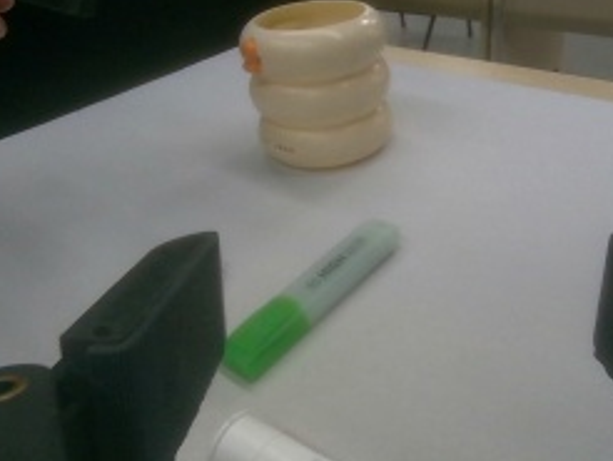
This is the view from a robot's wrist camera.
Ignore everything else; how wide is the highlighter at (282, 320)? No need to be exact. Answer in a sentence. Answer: Width-wise, the highlighter at (282, 320) comes in at 2 cm.
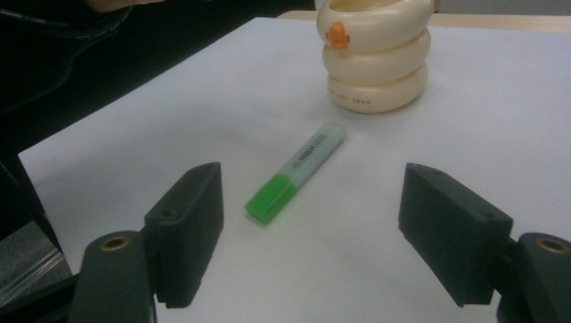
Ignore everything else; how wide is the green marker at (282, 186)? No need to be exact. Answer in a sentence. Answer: Width-wise, the green marker at (282, 186) comes in at 2 cm.
